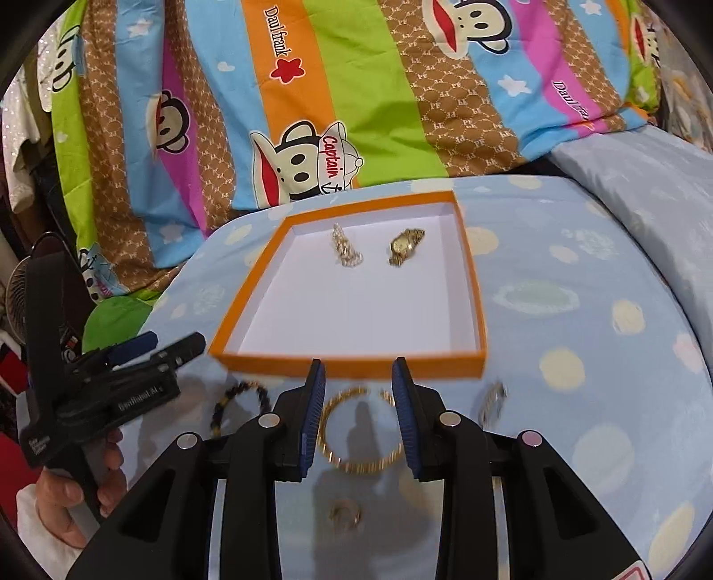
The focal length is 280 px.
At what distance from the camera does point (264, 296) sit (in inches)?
11.08

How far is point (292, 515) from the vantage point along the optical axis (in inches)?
5.13

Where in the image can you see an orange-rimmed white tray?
(473, 286)

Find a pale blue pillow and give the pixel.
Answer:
[646,188]

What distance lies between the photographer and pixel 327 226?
33.4 cm

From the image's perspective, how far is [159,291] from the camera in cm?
53.8

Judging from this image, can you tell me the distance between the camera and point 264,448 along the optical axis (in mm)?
63

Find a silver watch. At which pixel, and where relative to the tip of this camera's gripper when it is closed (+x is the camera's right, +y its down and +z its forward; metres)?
[490, 402], offset (0.077, 0.024, 0.013)

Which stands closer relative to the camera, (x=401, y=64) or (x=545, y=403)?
(x=545, y=403)

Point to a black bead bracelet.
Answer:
(232, 399)

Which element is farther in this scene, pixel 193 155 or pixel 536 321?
pixel 193 155

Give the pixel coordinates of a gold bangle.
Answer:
(356, 466)

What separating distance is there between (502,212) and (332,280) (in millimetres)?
206

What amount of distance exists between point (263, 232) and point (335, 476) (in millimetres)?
352

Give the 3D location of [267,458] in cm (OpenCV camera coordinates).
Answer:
(-2.4, 4.2, 6.2)

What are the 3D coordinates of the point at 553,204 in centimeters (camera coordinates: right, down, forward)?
(23.9, -11.8, 26.3)

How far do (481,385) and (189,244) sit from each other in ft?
2.184

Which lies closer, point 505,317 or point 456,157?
point 505,317

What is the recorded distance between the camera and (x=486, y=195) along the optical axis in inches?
12.00

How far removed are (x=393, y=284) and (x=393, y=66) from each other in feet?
1.412

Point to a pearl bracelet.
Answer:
(346, 248)

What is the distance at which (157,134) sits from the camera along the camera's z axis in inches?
16.30

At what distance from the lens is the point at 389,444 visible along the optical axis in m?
0.151
